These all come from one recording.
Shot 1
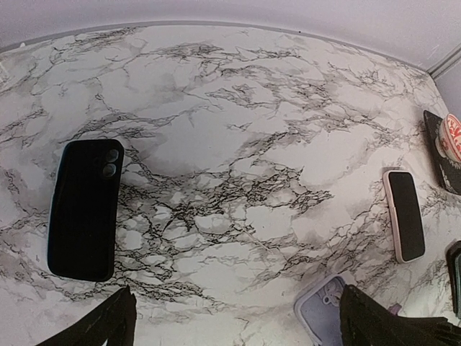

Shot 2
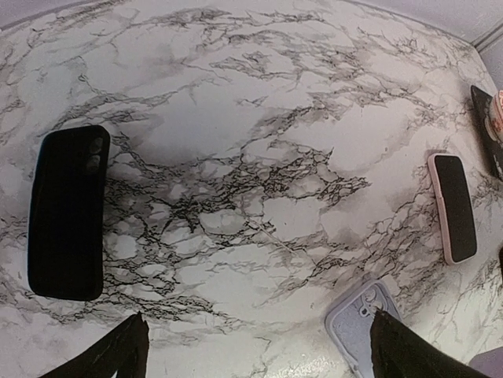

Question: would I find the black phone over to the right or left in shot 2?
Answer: Left.

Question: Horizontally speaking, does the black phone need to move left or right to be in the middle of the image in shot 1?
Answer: Right.

